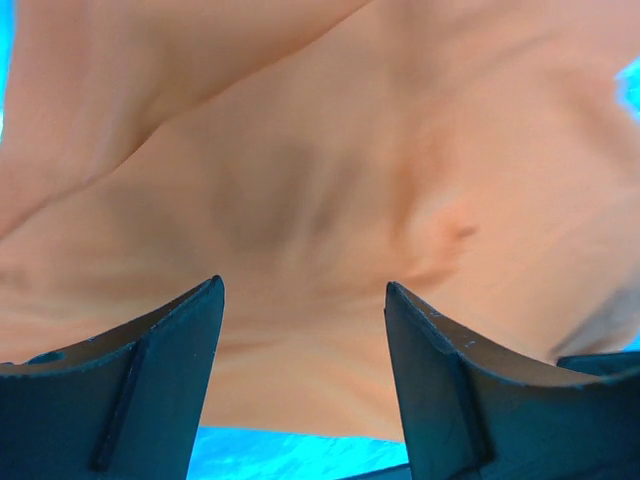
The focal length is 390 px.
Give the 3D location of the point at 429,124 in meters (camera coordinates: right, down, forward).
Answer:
(0.056, -0.060, 0.197)

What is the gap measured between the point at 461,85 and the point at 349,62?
0.065m

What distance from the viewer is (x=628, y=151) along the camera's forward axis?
28.4 centimetres

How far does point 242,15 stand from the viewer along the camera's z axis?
0.456 ft

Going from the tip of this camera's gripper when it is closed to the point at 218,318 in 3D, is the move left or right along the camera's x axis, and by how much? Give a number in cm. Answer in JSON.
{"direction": "left", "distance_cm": 3.1}

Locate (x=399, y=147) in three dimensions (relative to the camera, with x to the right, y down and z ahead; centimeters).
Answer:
(4.1, -4.8, 19.6)

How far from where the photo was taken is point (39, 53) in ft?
0.397

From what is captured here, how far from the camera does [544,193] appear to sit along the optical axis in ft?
0.872

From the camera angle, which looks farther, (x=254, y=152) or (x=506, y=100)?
(x=506, y=100)

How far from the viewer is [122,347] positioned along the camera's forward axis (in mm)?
82

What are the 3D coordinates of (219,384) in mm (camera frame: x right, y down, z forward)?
(-57, 82, 224)

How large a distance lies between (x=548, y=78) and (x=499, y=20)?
0.054 m

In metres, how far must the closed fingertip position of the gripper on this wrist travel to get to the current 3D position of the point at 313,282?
0.067

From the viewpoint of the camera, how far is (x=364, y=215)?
208 mm

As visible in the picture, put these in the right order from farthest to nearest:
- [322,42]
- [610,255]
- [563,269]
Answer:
[610,255] > [563,269] > [322,42]

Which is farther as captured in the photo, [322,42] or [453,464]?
[322,42]

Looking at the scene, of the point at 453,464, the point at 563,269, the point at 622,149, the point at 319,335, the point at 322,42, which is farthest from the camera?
the point at 563,269

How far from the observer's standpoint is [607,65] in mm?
230

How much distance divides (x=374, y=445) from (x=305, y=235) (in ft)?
0.779

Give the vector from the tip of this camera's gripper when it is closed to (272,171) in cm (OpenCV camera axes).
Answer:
(-1.4, -4.9, 2.4)

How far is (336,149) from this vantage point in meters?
0.182

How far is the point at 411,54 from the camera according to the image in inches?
6.85

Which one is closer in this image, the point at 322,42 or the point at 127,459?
the point at 127,459

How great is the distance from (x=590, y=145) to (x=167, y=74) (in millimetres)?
268

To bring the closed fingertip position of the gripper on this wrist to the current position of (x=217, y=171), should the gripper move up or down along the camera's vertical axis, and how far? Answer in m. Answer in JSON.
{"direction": "up", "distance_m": 0.047}

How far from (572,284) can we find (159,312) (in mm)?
366

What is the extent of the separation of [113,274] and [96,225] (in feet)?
0.079
